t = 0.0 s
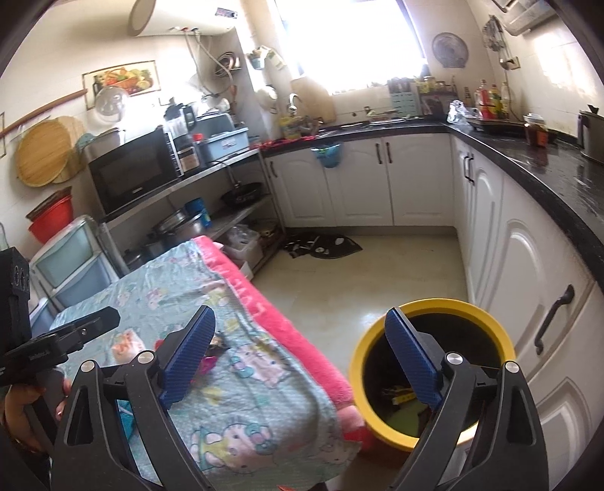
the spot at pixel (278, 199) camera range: 1.7 m.
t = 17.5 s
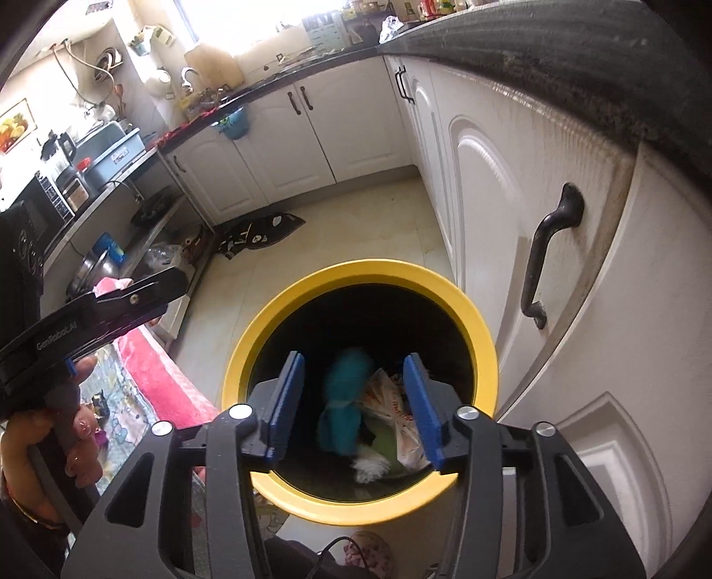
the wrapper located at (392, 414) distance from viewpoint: 0.4 m.
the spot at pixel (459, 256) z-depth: 0.6 m.
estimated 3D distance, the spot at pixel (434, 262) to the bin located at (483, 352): 0.8 m.
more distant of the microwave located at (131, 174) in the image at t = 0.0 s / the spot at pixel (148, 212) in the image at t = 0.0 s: The spot at pixel (148, 212) in the image at t = 0.0 s.
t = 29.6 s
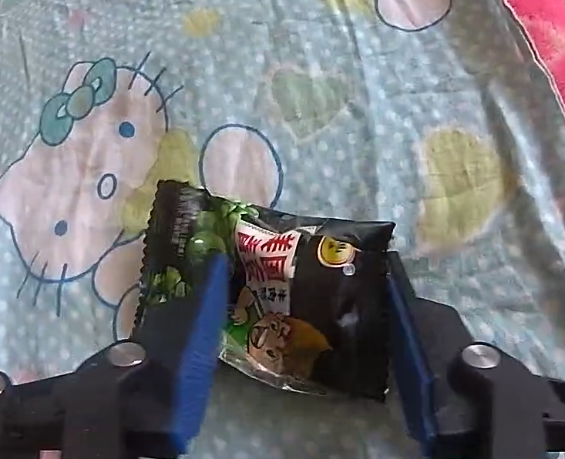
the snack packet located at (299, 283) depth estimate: 0.1 m.
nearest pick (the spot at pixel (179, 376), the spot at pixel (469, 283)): The spot at pixel (179, 376).
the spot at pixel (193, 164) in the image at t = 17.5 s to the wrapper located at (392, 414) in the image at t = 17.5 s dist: 1.6 m.
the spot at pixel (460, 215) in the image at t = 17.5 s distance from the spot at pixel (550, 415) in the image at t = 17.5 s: 0.4 m.
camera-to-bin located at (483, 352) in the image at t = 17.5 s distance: 0.2 m.
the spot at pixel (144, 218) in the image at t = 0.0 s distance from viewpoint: 1.2 m.
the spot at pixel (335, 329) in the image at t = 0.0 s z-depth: 1.0 m.
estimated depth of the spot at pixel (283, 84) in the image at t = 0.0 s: 1.7 m.
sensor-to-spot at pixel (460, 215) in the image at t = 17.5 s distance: 0.5 m.
